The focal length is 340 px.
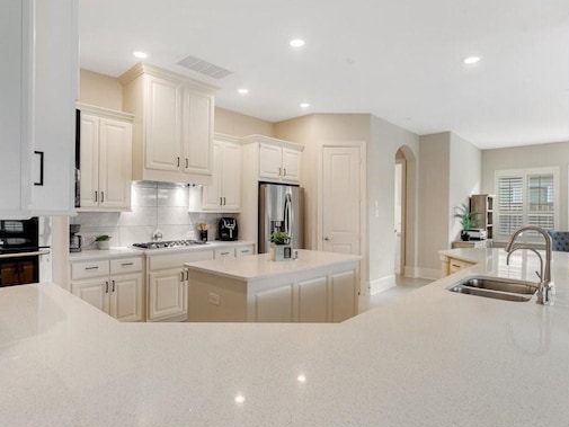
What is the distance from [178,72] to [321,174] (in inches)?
101

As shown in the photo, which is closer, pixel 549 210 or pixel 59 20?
pixel 59 20

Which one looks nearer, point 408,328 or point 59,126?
point 59,126

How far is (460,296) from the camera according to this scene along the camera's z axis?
1726 mm

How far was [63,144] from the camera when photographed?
0.96 metres

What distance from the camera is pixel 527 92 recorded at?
4.55m

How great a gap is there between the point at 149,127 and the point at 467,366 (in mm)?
3487

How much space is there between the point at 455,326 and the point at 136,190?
12.0ft

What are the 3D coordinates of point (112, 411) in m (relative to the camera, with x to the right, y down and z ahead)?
(-0.35, 0.40, 0.67)

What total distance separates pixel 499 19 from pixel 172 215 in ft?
12.5

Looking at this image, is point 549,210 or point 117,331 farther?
point 549,210

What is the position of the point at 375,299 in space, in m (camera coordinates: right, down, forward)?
(1.34, 1.27, 5.19)

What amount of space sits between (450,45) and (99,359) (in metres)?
3.65

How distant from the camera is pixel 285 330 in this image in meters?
1.15

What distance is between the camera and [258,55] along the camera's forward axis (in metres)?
3.35

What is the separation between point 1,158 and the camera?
0.64m

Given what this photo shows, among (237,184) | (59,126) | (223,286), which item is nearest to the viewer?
(59,126)

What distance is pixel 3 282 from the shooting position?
242 cm

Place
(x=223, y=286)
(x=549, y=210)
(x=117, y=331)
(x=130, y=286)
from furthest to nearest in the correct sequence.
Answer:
(x=549, y=210) → (x=130, y=286) → (x=223, y=286) → (x=117, y=331)

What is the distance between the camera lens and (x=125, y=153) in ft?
11.8

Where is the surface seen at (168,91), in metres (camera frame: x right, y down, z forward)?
(-1.29, -1.35, 3.69)

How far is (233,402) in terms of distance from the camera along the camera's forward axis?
719 millimetres

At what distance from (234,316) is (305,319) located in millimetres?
738
